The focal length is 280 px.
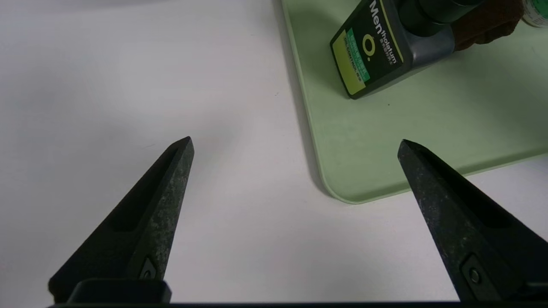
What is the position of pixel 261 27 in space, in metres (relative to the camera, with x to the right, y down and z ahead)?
(-0.012, -0.124, 0.265)

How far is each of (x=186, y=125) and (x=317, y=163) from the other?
12.6cm

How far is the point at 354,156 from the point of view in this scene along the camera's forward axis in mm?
269

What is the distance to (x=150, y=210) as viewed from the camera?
0.081 metres

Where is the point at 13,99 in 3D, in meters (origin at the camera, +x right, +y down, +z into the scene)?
(-0.223, -0.048, 0.235)

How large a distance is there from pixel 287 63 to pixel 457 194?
21.0cm

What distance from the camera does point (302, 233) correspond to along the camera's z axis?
0.261 metres

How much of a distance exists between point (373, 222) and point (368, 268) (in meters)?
0.045

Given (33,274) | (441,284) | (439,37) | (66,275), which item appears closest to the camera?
(66,275)

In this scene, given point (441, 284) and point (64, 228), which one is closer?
point (64, 228)

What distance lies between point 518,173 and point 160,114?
372 mm

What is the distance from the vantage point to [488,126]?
0.951 feet

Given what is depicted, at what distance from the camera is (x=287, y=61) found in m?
0.267

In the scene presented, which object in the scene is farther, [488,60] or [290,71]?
[488,60]

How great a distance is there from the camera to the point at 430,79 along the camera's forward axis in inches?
11.17

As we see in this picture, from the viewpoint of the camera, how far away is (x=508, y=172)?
0.958 ft

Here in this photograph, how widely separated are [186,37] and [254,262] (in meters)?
0.218

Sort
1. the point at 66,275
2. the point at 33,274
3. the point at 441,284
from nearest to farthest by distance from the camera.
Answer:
the point at 66,275, the point at 33,274, the point at 441,284

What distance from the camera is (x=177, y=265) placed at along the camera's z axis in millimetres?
245

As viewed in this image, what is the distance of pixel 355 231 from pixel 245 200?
0.367 ft

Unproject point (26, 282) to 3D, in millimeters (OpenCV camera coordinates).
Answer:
(-207, 107, 230)

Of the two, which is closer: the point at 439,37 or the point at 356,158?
the point at 439,37

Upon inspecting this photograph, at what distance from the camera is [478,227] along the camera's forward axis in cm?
7.5
